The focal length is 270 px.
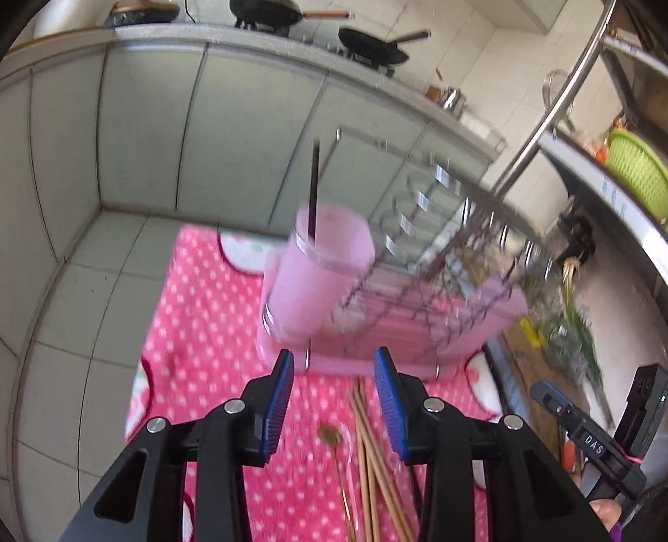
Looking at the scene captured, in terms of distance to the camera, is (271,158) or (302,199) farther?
(302,199)

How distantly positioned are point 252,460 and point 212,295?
263 mm

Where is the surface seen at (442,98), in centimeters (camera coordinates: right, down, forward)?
(51.0, -83.6, 102.3)

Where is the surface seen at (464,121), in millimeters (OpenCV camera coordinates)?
(598, -702, 1003)

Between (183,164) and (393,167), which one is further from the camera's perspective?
(393,167)

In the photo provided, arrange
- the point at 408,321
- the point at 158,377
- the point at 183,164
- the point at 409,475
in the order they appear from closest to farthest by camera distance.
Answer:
the point at 158,377
the point at 409,475
the point at 408,321
the point at 183,164

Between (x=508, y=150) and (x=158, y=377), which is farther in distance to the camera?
(x=508, y=150)

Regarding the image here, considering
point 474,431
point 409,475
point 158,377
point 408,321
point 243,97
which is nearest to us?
point 474,431

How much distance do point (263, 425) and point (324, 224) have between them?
15.2 centimetres

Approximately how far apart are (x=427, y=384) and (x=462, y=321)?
11.9 centimetres

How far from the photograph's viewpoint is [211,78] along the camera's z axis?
0.614 m

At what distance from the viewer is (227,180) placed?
905 mm

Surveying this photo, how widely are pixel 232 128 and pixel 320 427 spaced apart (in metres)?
0.884

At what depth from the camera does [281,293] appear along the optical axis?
21.9 centimetres

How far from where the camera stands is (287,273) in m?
0.202

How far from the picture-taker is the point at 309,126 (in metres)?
0.811

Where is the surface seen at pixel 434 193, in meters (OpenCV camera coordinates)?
(0.432, -0.338, 1.077)

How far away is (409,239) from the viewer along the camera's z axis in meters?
1.199

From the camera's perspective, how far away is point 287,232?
45.03 inches

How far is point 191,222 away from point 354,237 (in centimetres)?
103.1

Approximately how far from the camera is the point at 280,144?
84.1cm

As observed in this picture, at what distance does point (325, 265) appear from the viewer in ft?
0.591

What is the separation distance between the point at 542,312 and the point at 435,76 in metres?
1.328
